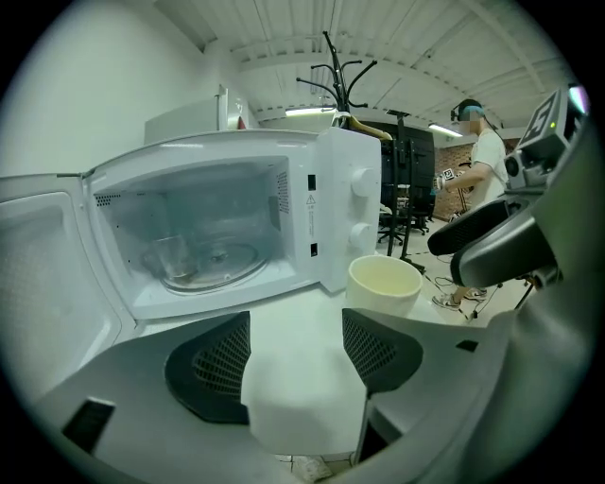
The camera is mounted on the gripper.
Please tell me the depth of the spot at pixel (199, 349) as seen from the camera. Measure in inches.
1.7 in.
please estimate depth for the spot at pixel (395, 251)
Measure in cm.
187.4 cm.
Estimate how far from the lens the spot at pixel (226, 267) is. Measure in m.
0.262 m.
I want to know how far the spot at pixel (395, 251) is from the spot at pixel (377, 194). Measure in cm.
211.9 cm.
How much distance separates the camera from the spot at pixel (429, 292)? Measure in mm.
1126 mm.
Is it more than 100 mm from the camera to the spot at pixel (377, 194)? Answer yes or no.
Yes.
